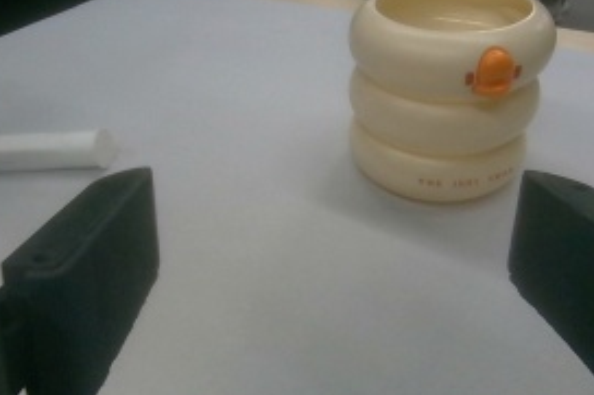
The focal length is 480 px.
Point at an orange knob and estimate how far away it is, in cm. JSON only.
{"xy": [492, 70], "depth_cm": 21.0}
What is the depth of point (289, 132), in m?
0.34
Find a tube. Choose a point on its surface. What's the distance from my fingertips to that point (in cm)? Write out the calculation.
Where the fingertips would meet: at (327, 189), depth ≈ 11.2 cm
Tube: at (44, 151), depth ≈ 31.3 cm
Forward = object depth − fingertip depth = 31.3 − 11.2 = 20.1 cm
Right of the fingertips ≈ -17.1 cm
Down from the fingertips ≈ -1.3 cm
Straight-line distance = √(forward² + right² + down²) = √(20.1² + (-17.1)² + (-1.3)²) = 26.4 cm
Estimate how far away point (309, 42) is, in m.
0.46
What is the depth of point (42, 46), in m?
0.49
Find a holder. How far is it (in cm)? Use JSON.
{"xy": [448, 90], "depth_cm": 22.2}
